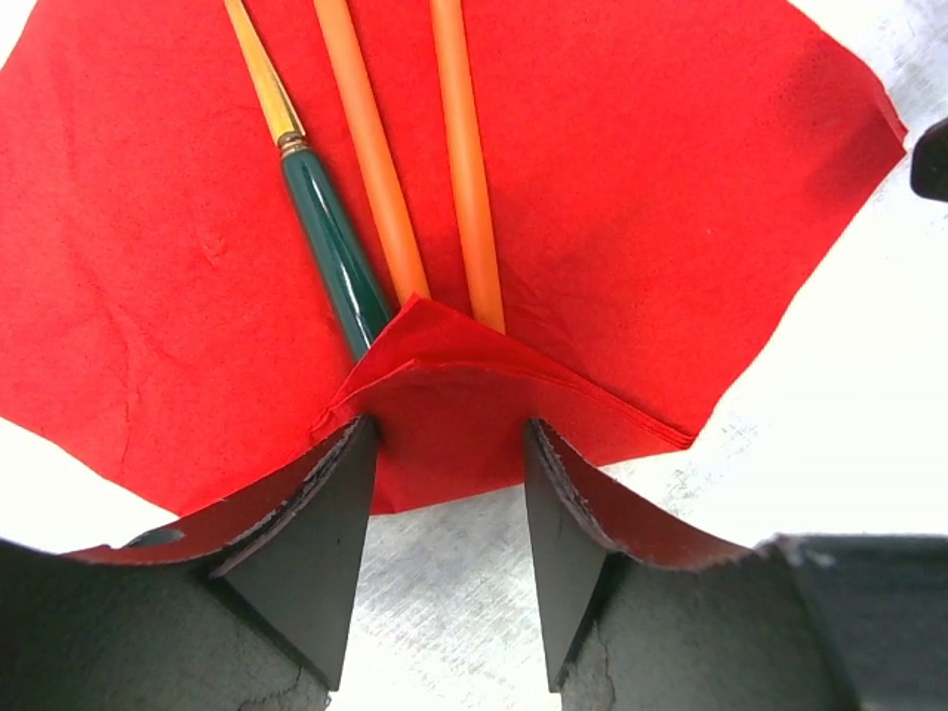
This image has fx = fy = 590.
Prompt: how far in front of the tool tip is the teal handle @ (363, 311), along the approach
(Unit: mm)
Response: 18 mm

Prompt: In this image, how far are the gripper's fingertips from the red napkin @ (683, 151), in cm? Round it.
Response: 10 cm

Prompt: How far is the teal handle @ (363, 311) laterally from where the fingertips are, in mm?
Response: left 21 mm

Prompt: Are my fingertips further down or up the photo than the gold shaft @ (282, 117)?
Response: down

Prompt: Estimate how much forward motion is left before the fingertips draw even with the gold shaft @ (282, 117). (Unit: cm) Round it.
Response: 5 cm

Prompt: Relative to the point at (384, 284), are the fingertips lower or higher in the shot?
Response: lower

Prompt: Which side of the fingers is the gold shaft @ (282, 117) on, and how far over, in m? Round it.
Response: left 0.04 m

